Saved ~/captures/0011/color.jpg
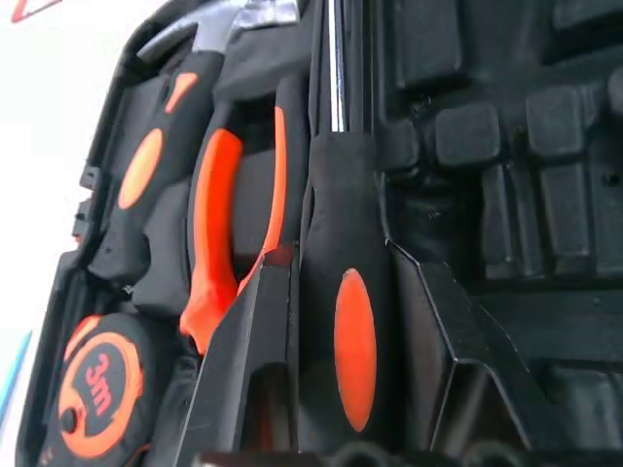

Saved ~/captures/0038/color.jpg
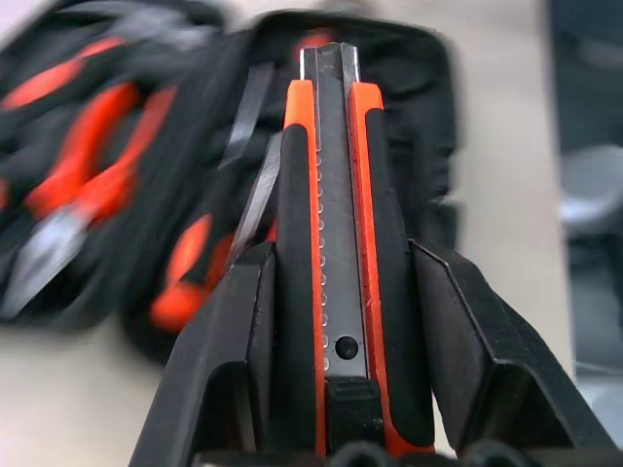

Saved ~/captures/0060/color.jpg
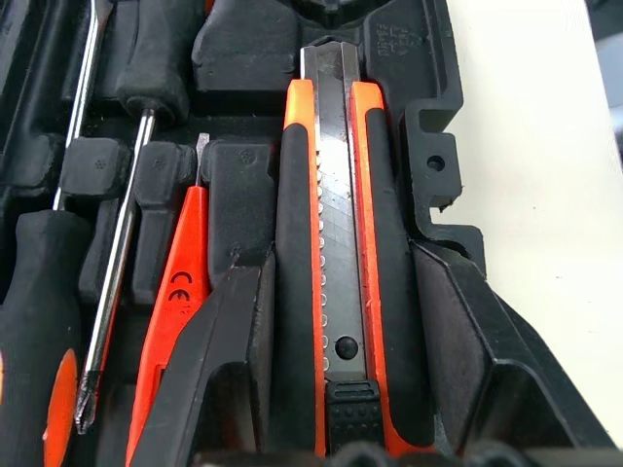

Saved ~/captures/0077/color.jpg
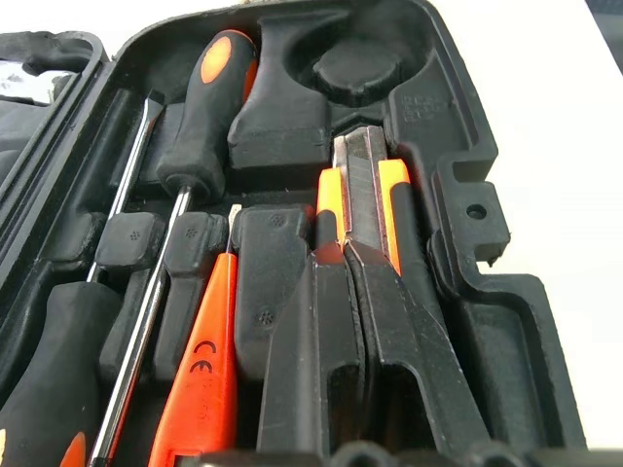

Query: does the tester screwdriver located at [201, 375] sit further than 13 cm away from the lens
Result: no
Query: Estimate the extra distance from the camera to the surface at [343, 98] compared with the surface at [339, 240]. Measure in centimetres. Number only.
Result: 3.9
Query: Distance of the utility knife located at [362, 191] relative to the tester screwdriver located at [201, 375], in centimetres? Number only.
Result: 6.8
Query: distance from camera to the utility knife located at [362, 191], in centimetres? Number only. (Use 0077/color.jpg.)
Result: 11.7
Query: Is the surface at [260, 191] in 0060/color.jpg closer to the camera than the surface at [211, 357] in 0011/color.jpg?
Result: no
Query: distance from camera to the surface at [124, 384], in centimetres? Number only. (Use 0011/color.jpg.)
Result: 13.1
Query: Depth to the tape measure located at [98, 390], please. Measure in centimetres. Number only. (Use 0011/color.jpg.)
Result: 13.6
